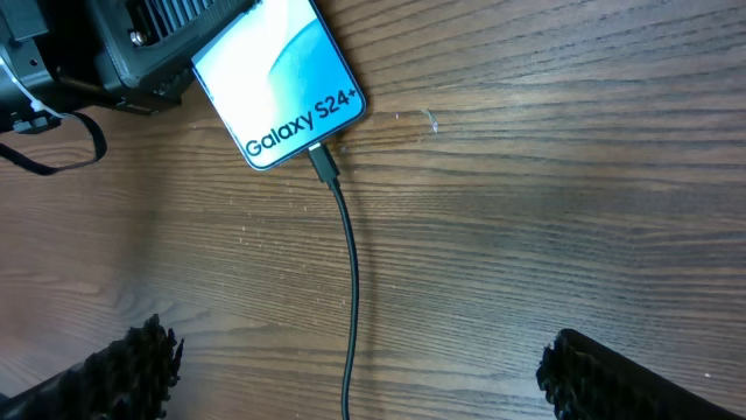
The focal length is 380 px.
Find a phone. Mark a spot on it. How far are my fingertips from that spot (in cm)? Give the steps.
Where the fingertips would meet: pixel (368, 347), depth ≈ 9.5 cm
Phone: pixel (281, 86), depth ≈ 21.3 cm
Ahead = object depth - fingertip depth = 21.3 - 9.5 = 11.8 cm
Right of the fingertips ≈ -4.9 cm
Down from the fingertips ≈ -10.3 cm
Distance = √(ahead² + right² + down²) = √(11.8² + (-4.9)² + (-10.3)²) = 16.4 cm
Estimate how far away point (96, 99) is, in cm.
19.5
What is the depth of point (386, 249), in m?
0.24
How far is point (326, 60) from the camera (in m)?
0.21
